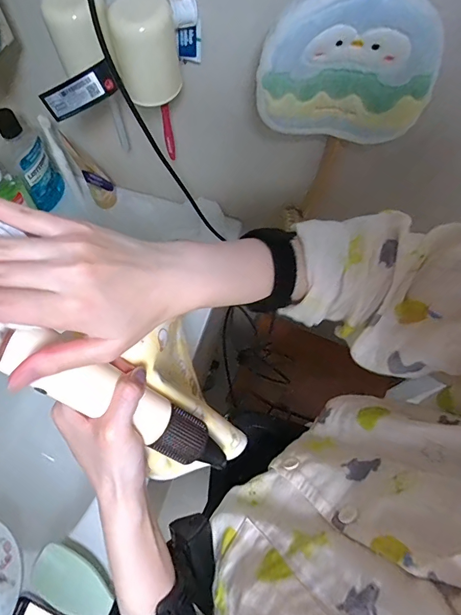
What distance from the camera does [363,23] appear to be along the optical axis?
1.256 feet

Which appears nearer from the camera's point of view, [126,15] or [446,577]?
[446,577]

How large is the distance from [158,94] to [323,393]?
25.54 inches

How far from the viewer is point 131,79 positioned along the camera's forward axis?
0.44m

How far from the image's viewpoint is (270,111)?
0.47 m

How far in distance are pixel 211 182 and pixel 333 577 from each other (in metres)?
0.63

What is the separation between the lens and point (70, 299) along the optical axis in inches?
7.72

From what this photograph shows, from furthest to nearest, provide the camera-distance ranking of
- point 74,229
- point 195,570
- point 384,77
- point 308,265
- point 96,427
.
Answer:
point 384,77 → point 195,570 → point 308,265 → point 96,427 → point 74,229

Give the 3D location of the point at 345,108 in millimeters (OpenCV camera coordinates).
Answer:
(136, -241, 478)

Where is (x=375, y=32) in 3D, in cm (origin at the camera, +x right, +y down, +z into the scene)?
(14.0, -27.1, 38.9)

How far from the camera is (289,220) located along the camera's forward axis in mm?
713

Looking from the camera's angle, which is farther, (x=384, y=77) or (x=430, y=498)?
(x=384, y=77)

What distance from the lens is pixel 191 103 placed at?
0.61 meters

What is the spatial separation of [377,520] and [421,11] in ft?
1.43

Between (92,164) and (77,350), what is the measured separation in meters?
0.69

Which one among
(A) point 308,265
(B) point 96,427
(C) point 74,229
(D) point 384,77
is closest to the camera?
(C) point 74,229

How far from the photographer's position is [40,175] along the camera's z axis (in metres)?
0.74

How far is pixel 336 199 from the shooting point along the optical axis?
673 mm

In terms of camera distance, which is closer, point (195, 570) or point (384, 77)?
point (195, 570)

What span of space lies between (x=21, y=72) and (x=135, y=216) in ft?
1.07

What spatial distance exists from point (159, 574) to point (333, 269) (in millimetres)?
254

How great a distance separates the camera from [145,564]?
275mm

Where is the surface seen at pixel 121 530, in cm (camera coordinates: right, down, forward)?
(-7.6, 15.2, 26.8)
